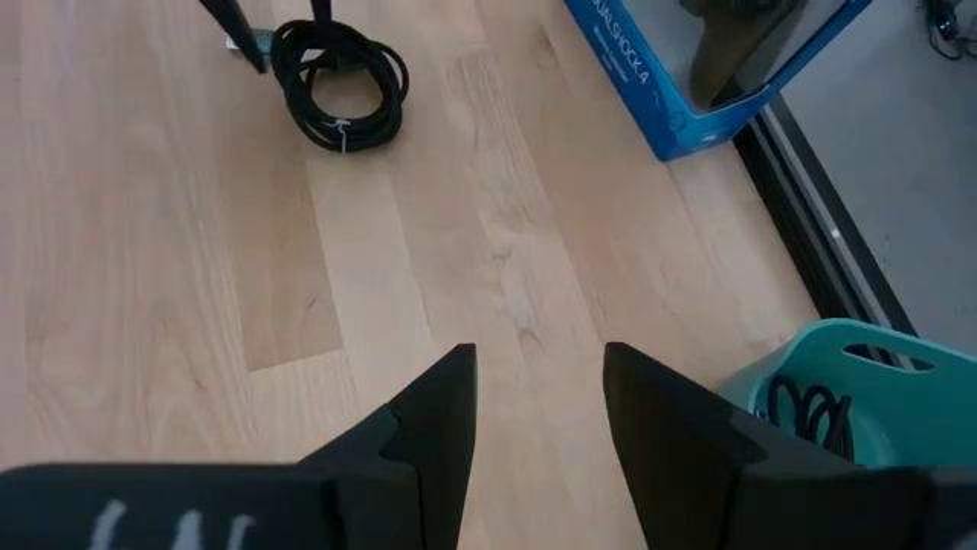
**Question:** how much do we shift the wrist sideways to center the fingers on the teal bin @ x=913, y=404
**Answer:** 22.2 cm right

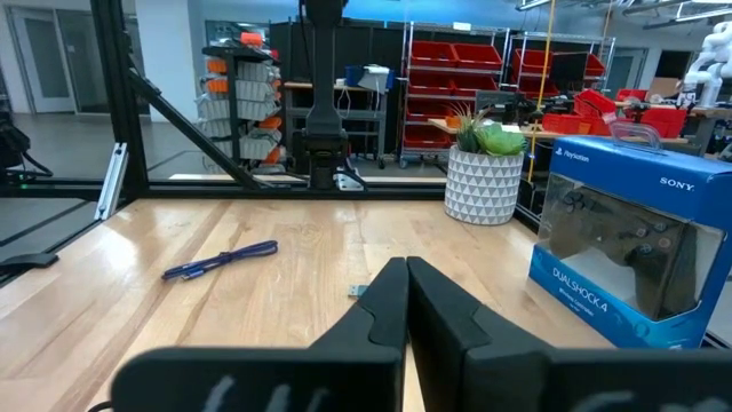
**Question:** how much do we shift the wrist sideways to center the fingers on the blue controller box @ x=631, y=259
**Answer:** 24.2 cm right

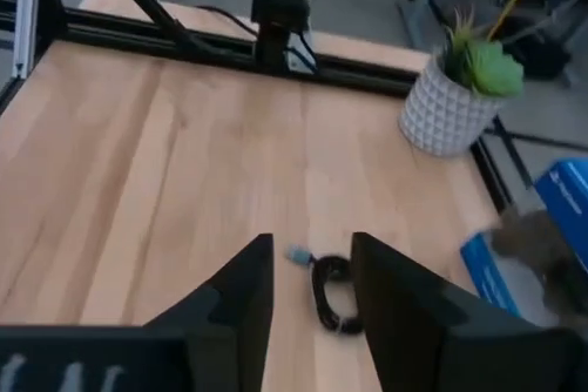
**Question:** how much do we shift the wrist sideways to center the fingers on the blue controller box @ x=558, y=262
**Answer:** 27.5 cm right

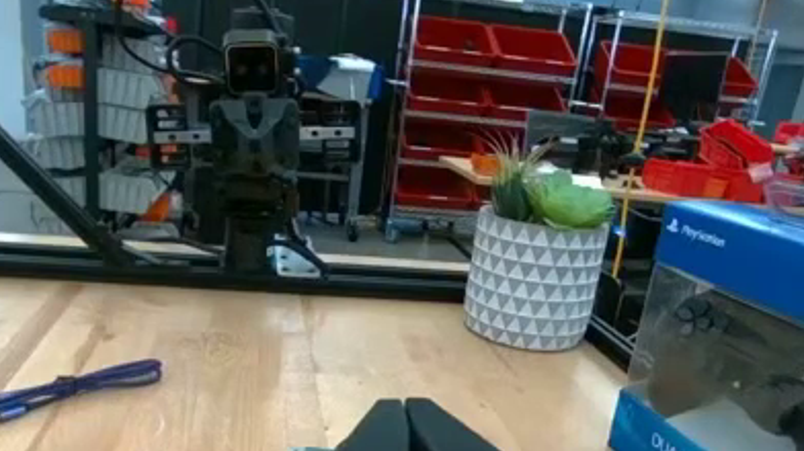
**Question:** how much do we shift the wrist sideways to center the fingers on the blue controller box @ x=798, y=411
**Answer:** 23.7 cm right

